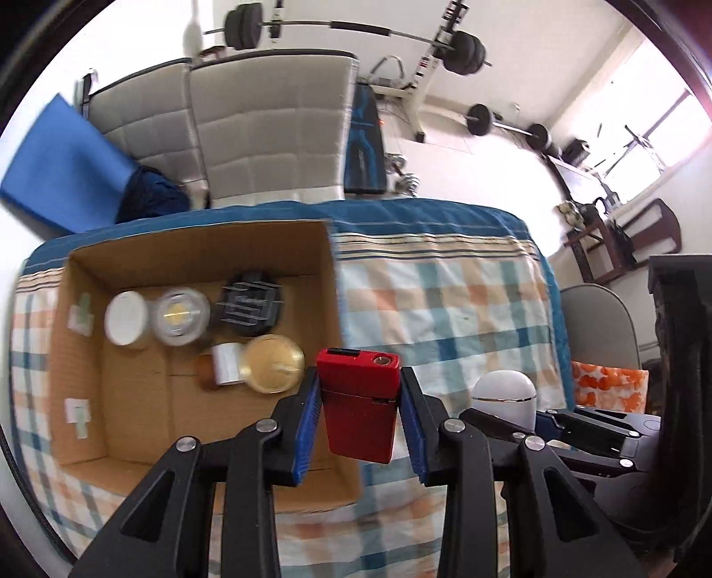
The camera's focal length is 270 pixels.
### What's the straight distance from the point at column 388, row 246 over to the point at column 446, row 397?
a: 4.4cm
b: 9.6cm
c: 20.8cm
c: 20.8cm

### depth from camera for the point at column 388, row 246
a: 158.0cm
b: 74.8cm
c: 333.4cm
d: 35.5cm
d: 35.5cm

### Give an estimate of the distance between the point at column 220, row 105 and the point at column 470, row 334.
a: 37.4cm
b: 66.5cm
b: 66.5cm

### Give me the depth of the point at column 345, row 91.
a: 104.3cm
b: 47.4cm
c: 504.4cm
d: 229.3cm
b: 47.4cm

